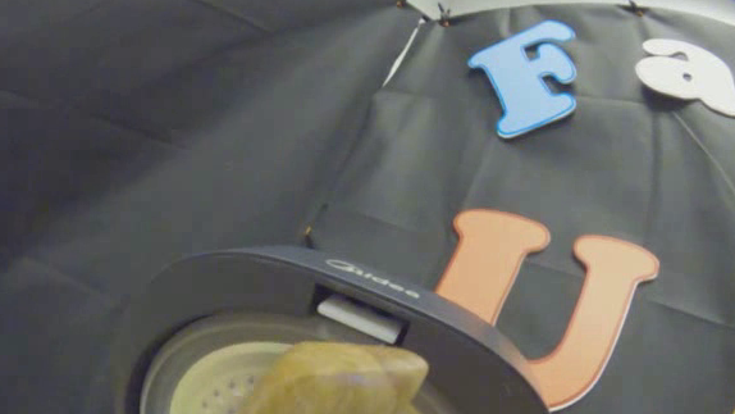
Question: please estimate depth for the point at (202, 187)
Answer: around 78.9 cm

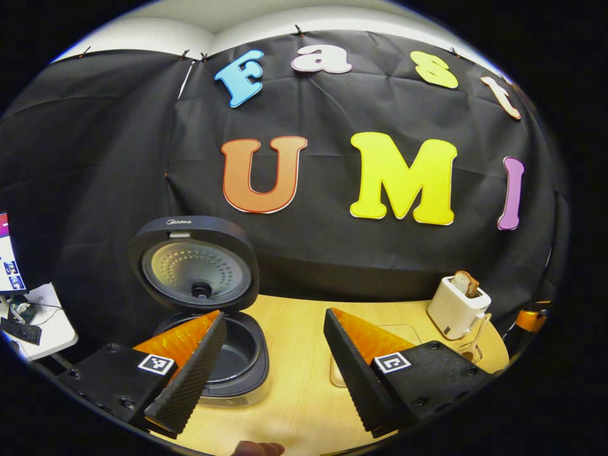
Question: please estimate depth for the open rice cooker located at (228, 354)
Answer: around 32.0 cm

